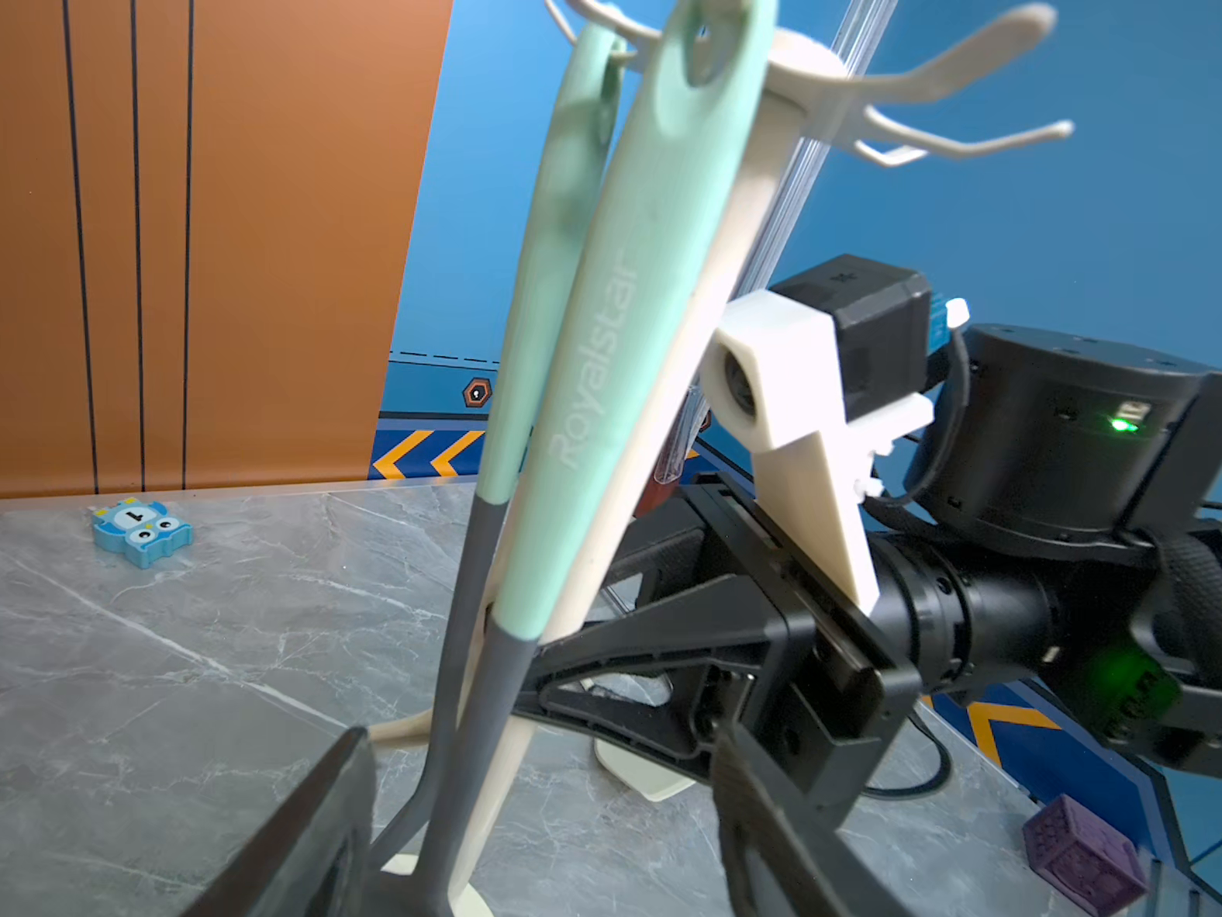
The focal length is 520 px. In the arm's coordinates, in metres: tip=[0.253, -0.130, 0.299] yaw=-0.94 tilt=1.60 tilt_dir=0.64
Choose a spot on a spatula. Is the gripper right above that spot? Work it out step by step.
Spatula: at (592, 385)
Going straight down, the gripper lands: below the picture
Offset right in the picture: about -0.012 m
Offset up in the picture: about 0.019 m
Picture right, in the arm's axes = (cos(yaw), sin(yaw)) = (cos(-0.94), sin(-0.94)) = (0.590, -0.808)
Picture up, in the arm's axes = (-sin(yaw), cos(yaw)) = (0.808, 0.590)
Move = offset right * picture right + offset up * picture up = -0.012 * (0.590, -0.808) + 0.019 * (0.808, 0.590) = (0.008, 0.021) m
Target = tip + move = (0.253, -0.130) + (0.008, 0.021) = (0.261, -0.109) m
Distance to move = sqrt(0.008^2 + 0.021^2) = 0.022 m
Lined up (within 0.02 m)? 0.022 >= 0.02, so no
